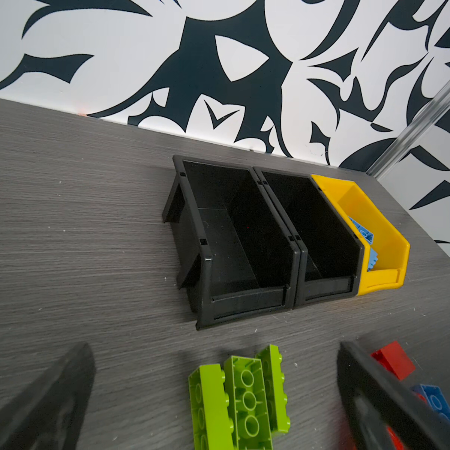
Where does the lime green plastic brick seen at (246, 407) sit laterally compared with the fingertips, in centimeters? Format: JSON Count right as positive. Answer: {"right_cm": 3.2}
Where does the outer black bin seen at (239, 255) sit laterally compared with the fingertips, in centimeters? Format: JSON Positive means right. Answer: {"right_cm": 4.1}
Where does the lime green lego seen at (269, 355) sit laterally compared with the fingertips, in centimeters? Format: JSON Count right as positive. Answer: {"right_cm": 5.7}
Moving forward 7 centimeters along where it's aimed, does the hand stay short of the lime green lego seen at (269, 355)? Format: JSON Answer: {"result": true}
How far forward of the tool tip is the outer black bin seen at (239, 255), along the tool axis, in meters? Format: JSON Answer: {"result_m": 0.228}
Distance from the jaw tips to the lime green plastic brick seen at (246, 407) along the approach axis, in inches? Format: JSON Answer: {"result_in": 2.5}
